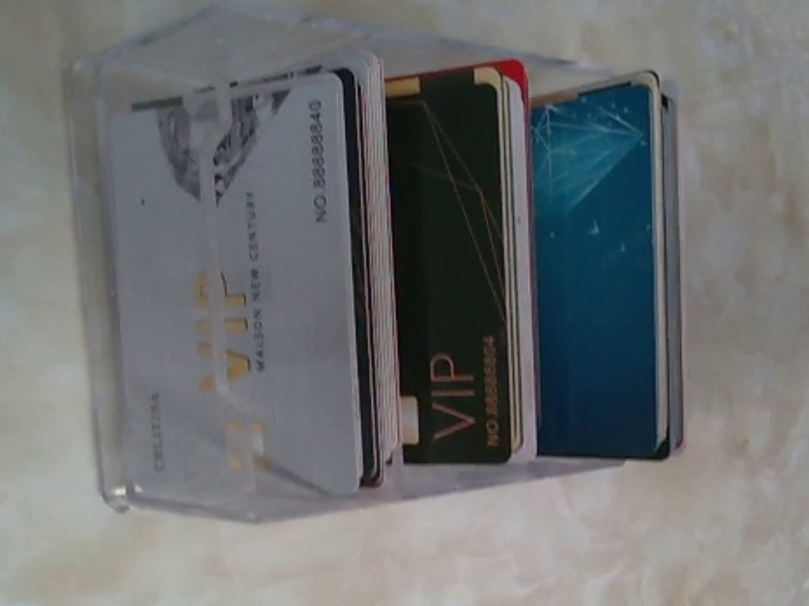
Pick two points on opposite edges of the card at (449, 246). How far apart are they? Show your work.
True size ≈ 8.8 cm
Opposite edges: (443, 73), (457, 463)
Size in the image = sqrt((457 - 443)^2 + (463 - 73)^2) = 390 px
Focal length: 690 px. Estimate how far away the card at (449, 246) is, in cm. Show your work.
Distance = focal length * true size / size in the image = 690 * 8.8 / 390 = 15.6 cm
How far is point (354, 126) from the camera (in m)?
0.141
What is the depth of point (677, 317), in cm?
16.5
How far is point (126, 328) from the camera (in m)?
0.159
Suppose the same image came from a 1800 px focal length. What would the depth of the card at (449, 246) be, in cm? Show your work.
Distance = focal length * true size / size in the image = 1800 * 8.8 / 390 = 40.6 cm
